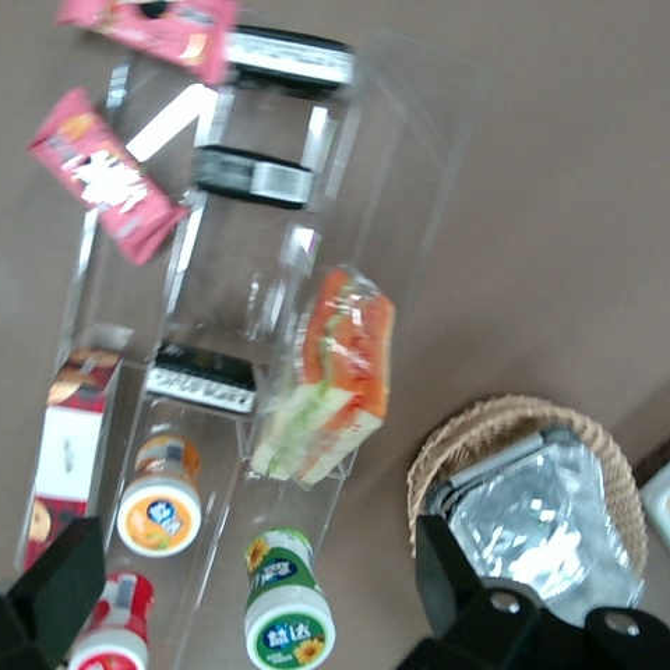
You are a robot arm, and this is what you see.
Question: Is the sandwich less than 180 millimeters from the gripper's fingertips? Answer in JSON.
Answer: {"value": true}

